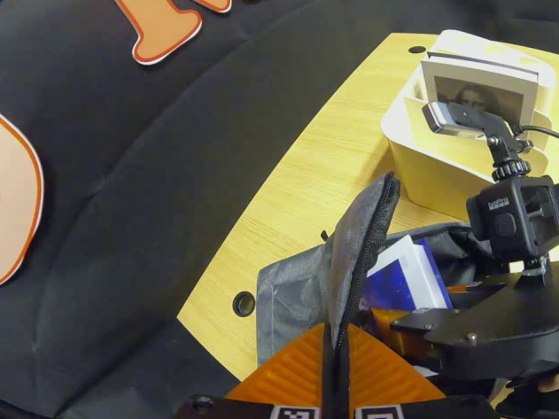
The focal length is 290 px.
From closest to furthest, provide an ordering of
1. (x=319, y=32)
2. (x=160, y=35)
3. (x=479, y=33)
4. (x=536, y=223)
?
(x=536, y=223)
(x=160, y=35)
(x=319, y=32)
(x=479, y=33)

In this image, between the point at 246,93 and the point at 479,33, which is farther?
the point at 479,33

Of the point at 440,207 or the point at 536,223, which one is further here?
the point at 440,207

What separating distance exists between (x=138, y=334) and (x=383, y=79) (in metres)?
0.918

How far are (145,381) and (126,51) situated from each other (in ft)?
2.365

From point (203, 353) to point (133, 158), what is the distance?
491 mm

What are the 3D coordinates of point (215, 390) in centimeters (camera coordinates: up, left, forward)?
(-47.8, 17.4, 53.3)

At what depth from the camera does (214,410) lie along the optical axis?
0.215 feet

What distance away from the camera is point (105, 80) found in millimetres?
278

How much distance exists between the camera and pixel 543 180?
11.0 cm

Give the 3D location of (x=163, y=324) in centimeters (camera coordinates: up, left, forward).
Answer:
(-28.6, 27.2, 55.2)

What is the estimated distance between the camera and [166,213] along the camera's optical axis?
0.467 metres

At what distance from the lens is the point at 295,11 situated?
1.438 ft

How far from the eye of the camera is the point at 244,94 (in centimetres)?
47.9

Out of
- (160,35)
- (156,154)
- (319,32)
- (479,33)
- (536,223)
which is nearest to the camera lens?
(536,223)

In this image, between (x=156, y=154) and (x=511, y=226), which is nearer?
(x=511, y=226)

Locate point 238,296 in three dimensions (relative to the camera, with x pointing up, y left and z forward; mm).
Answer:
(-197, 87, 544)

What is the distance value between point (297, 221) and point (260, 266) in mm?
125

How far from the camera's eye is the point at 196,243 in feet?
1.823

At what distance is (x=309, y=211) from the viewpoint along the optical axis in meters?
0.560

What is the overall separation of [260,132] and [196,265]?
0.344 meters

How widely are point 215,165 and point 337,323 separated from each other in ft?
1.448

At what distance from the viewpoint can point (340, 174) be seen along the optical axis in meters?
0.568
